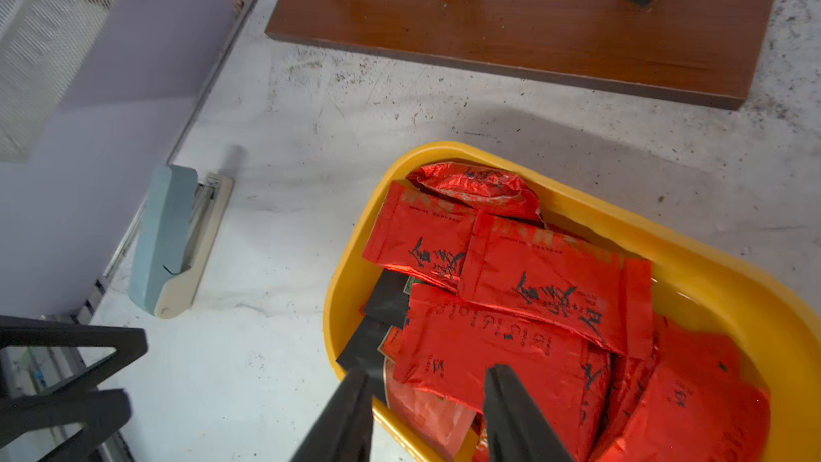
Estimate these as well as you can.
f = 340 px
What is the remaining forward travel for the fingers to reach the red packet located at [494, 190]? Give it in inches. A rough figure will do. About 5 in
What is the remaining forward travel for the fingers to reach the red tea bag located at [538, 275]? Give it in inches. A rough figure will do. About 4 in
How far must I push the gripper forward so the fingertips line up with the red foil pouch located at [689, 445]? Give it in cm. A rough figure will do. About 3 cm
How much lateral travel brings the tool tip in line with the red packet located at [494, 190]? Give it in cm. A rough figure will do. 4 cm right
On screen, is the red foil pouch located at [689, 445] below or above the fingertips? Below
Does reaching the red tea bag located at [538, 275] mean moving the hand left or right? Right
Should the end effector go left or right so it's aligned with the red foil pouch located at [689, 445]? Right
